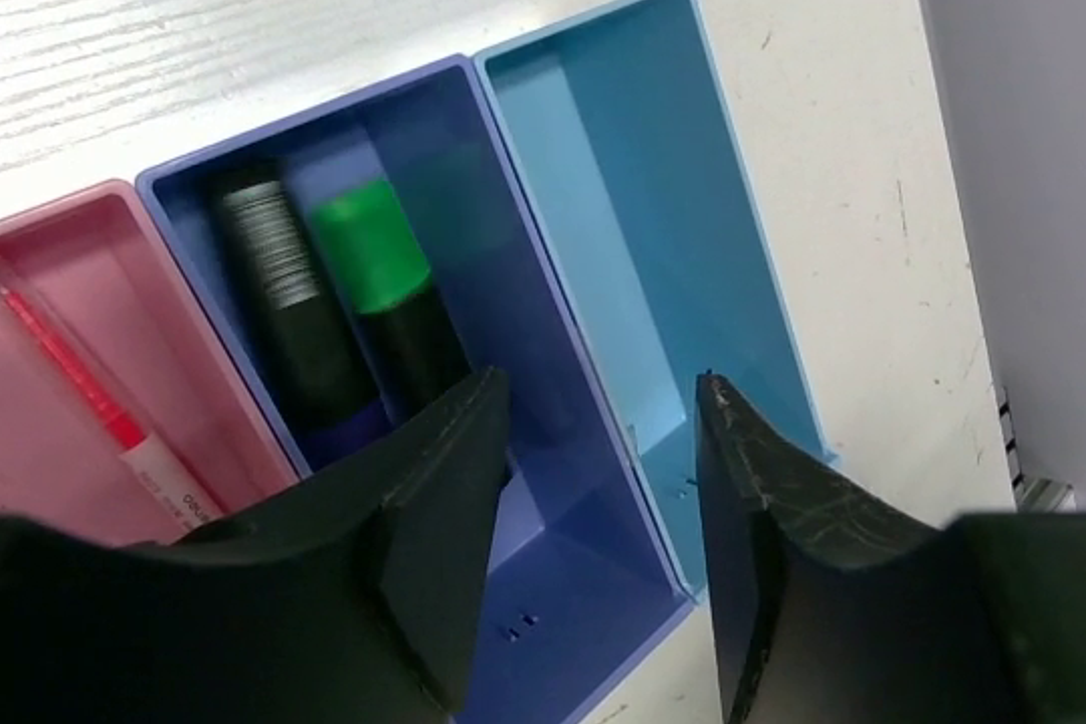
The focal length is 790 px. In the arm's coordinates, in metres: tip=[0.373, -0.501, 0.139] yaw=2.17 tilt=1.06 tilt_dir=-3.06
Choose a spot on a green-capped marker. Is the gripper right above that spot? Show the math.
Green-capped marker: pixel (377, 264)
Where the gripper would land: (379, 352)
Offset right in the image ≈ -0.002 m
Offset up in the image ≈ 0.026 m
Image right, in the arm's axes = (cos(yaw), sin(yaw)) = (cos(2.17), sin(2.17)) = (-0.564, 0.826)
Image up, in the arm's axes = (-sin(yaw), cos(yaw)) = (-0.826, -0.564)
Move = offset right × image right + offset up × image up = -0.002 × (-0.564, 0.826) + 0.026 × (-0.826, -0.564) = (-0.020, -0.016) m
Goal = tip + move = (0.373, -0.501) + (-0.020, -0.016) = (0.353, -0.517) m
Distance to move = √((-0.020)² + (-0.016)²) = 0.026 m
Lined up (within 0.02 m)? 0.026 ≥ 0.02, so no
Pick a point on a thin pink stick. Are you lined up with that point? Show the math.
Thin pink stick: pixel (123, 427)
Where the gripper would land: (379, 352)
Offset right in the image ≈ -0.062 m
Offset up in the image ≈ -0.016 m
Image right, in the arm's axes = (cos(yaw), sin(yaw)) = (cos(2.17), sin(2.17)) = (-0.564, 0.826)
Image up, in the arm's axes = (-sin(yaw), cos(yaw)) = (-0.826, -0.564)
Move = offset right × image right + offset up × image up = -0.062 × (-0.564, 0.826) + (-0.016) × (-0.826, -0.564) = (0.048, -0.042) m
Goal = tip + move = (0.373, -0.501) + (0.048, -0.042) = (0.421, -0.543) m
Distance to move = √(0.048² + (-0.042)²) = 0.064 m
Lined up (within 0.02 m)? 0.064 ≥ 0.02, so no
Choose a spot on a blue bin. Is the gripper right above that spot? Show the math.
Blue bin: pixel (552, 495)
Where the gripper would land: (379, 352)
Offset right in the image ≈ 0.060 m
Offset up in the image ≈ -0.052 m
Image right, in the arm's axes = (cos(yaw), sin(yaw)) = (cos(2.17), sin(2.17)) = (-0.564, 0.826)
Image up, in the arm's axes = (-sin(yaw), cos(yaw)) = (-0.826, -0.564)
Move = offset right × image right + offset up × image up = 0.060 × (-0.564, 0.826) + (-0.052) × (-0.826, -0.564) = (0.009, 0.079) m
Goal = tip + move = (0.373, -0.501) + (0.009, 0.079) = (0.382, -0.422) m
Distance to move = √(0.009² + 0.079²) = 0.080 m
Lined up (within 0.02 m)? 0.080 ≥ 0.02, so no
